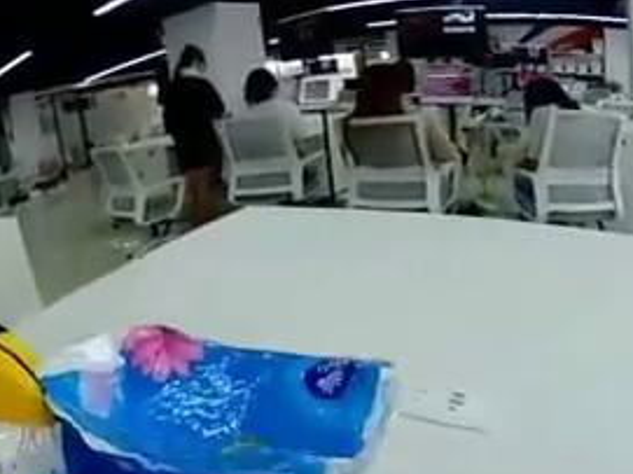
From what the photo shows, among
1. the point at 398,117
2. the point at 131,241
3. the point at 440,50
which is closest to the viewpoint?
the point at 398,117

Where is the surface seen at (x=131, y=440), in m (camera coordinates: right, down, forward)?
(-0.067, 0.071, 0.158)

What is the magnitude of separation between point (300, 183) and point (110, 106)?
11.996 feet

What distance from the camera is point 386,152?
239.1cm

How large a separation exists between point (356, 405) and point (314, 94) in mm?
3759

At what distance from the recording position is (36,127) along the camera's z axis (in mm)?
5069

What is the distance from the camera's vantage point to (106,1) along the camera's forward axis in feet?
15.81

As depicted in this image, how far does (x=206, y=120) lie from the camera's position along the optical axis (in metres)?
3.50

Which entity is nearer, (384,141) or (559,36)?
(384,141)

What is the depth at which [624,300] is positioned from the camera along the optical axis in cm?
55.7

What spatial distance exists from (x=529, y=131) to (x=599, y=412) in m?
2.19

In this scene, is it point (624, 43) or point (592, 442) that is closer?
point (592, 442)

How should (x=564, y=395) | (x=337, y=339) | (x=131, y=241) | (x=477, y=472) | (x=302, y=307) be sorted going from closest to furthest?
1. (x=477, y=472)
2. (x=564, y=395)
3. (x=337, y=339)
4. (x=302, y=307)
5. (x=131, y=241)

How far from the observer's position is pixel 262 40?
5946mm

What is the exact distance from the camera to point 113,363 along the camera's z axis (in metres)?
0.19

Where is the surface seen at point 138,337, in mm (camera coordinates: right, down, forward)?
(-79, 42, 206)

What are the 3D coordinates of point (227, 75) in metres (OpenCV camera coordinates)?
(-1.043, -1.966, 5.661)

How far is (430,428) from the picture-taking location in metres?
0.38

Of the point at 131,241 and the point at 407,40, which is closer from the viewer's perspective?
the point at 407,40

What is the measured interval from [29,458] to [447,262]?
0.61 m

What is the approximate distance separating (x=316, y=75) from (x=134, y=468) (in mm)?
3816

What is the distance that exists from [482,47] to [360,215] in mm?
2541

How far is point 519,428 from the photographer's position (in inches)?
14.40
